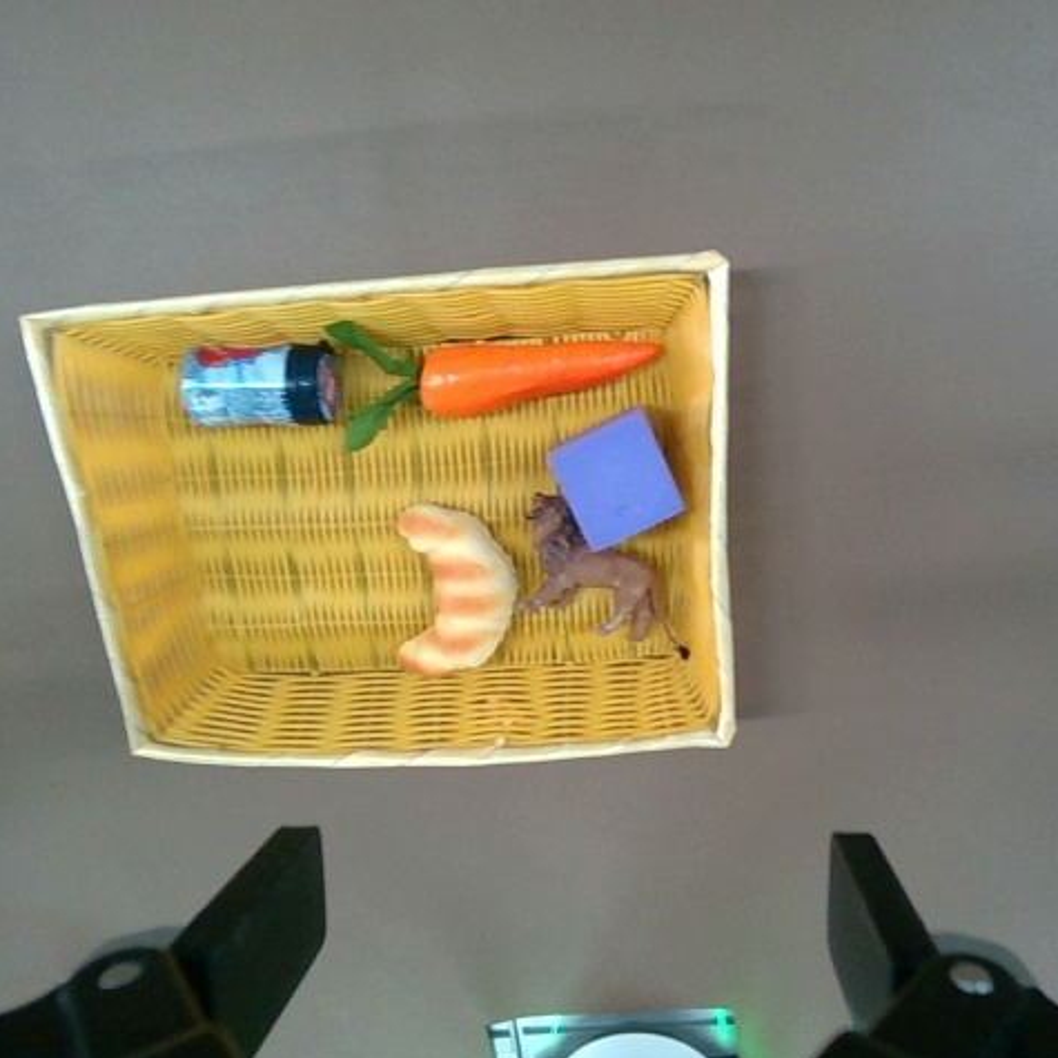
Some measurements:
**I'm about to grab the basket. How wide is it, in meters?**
0.385 meters

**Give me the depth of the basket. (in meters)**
0.579 meters

